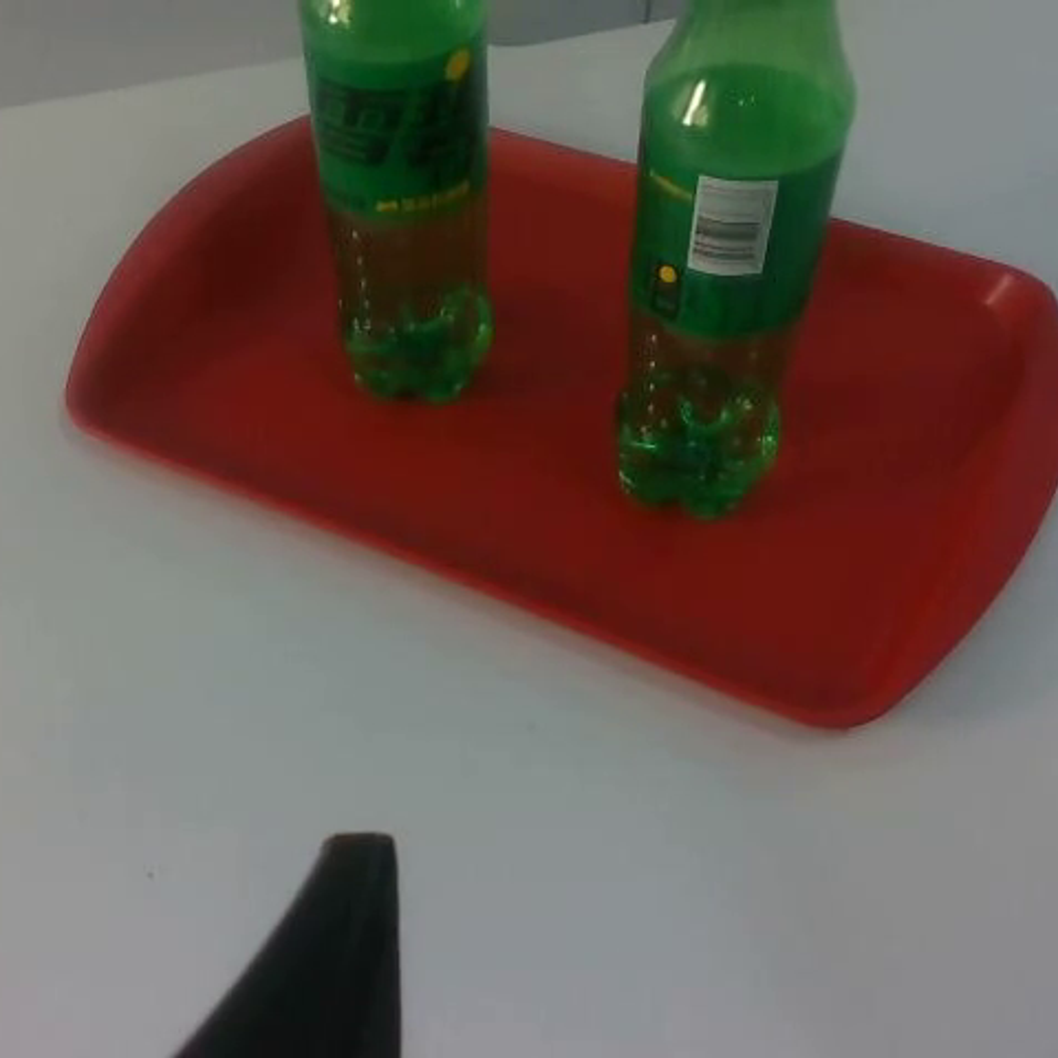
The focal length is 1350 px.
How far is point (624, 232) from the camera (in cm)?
62.2
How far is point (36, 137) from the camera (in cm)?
69.3
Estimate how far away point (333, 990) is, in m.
0.088
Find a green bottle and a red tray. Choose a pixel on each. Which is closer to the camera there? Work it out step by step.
Green bottle: pixel (397, 78), depth ≈ 43.7 cm
Red tray: pixel (814, 605), depth ≈ 48.3 cm
Depths: 43.7 < 48.3
Closer to the camera: green bottle
